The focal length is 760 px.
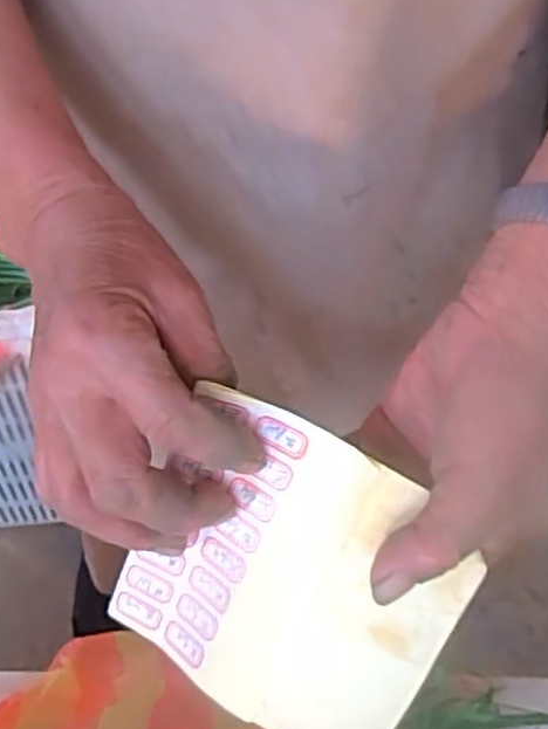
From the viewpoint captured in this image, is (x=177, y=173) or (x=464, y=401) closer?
(x=464, y=401)

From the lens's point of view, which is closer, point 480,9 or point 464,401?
point 464,401

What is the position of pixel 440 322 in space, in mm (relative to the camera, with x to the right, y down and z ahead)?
(63, -16, 280)

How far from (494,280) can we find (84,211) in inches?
6.08

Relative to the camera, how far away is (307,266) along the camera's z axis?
355 millimetres

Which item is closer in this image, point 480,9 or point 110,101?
point 480,9

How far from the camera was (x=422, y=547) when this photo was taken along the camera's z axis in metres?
0.251

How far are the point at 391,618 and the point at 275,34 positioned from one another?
8.84 inches

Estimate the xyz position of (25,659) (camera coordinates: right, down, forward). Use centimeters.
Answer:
(-26.2, 31.1, 82.6)

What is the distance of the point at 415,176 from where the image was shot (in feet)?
1.107

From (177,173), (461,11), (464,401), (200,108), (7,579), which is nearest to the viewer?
(464,401)

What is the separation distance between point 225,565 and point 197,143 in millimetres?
183

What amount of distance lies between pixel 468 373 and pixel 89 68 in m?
0.218

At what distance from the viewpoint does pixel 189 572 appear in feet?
1.020

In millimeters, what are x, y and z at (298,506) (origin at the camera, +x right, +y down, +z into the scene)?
(9, 53, 285)

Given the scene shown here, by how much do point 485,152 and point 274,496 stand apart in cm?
19.6

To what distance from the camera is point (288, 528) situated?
0.942 feet

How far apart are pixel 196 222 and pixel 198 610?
0.590 ft

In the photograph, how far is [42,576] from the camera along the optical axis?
89.8 centimetres

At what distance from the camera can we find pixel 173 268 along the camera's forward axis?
0.933 ft

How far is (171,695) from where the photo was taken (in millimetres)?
343

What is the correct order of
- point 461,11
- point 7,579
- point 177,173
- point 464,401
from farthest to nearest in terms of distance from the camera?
point 7,579, point 177,173, point 461,11, point 464,401

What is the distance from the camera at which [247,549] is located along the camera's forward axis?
295mm
